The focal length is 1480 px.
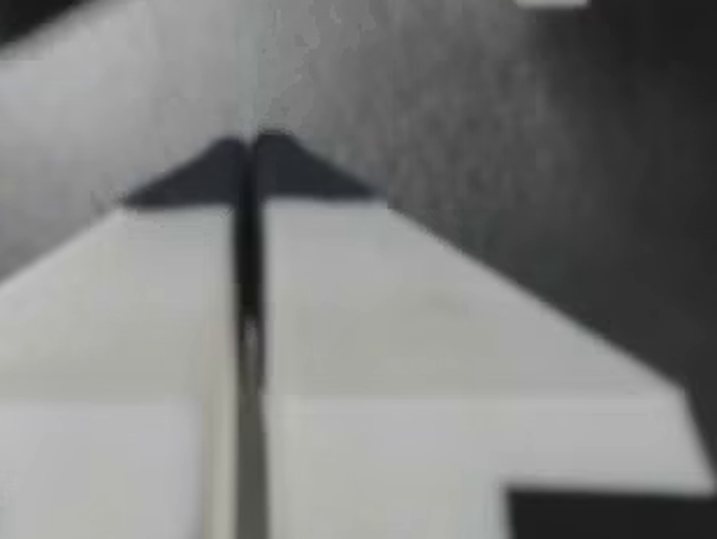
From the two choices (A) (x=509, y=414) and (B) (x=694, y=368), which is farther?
(B) (x=694, y=368)

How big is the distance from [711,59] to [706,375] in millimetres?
39

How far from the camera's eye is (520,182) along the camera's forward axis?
176mm

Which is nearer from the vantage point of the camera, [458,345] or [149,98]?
[458,345]

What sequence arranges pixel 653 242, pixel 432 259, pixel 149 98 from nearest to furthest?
pixel 432 259 → pixel 653 242 → pixel 149 98

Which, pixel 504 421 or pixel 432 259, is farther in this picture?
pixel 432 259

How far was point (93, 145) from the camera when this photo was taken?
0.723ft

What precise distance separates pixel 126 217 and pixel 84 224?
13.2cm

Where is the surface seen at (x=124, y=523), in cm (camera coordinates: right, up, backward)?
(-1.0, -1.0, -6.1)

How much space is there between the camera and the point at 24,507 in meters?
0.062

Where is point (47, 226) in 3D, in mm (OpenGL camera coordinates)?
(-50, 7, -237)

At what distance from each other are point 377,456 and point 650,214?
10.9 cm

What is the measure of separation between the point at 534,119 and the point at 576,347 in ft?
0.324

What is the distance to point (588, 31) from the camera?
16.2 centimetres

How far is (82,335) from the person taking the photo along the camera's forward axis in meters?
0.076

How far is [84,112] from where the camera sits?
21.8cm

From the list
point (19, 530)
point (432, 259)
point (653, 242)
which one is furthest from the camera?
point (653, 242)

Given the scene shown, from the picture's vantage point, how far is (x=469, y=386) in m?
0.069

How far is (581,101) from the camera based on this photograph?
0.166m

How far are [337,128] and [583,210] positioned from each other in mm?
35

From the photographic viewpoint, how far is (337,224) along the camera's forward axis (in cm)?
9.8

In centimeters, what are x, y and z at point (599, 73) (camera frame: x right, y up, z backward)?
(2.6, 2.1, -16.3)
